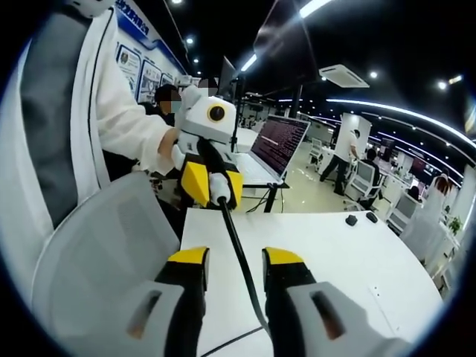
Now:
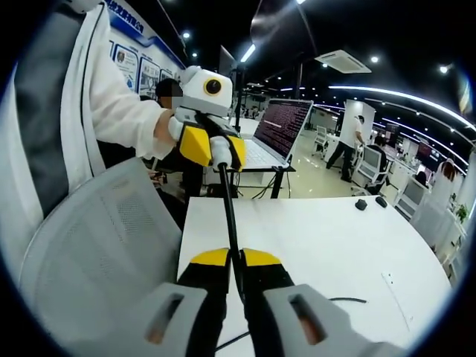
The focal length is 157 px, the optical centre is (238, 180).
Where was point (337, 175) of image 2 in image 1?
[330, 188]
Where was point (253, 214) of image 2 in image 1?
[248, 227]
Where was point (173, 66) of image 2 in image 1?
[174, 71]
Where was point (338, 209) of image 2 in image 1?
[328, 224]
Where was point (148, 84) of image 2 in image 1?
[148, 87]
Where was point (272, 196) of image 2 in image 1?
[265, 210]
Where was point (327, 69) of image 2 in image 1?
[326, 82]
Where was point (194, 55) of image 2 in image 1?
[195, 61]
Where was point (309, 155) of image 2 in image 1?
[303, 167]
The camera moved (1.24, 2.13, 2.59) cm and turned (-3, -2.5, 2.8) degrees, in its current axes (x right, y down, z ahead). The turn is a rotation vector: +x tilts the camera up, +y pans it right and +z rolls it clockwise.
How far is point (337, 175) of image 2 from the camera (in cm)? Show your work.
Same point in image 1: (330, 188)
Lens distortion: too large to triangulate
Depth by eye ~ 317.7 cm
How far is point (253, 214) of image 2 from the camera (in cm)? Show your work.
Same point in image 1: (248, 227)
Lens distortion: small
With the camera's turn undone = (248, 227) rotated by (3, 2.5, -2.8) degrees = (257, 218)
Shift in x = 257 - 253 = 4 px, too small to triangulate
Depth by eye ~ 51.3 cm
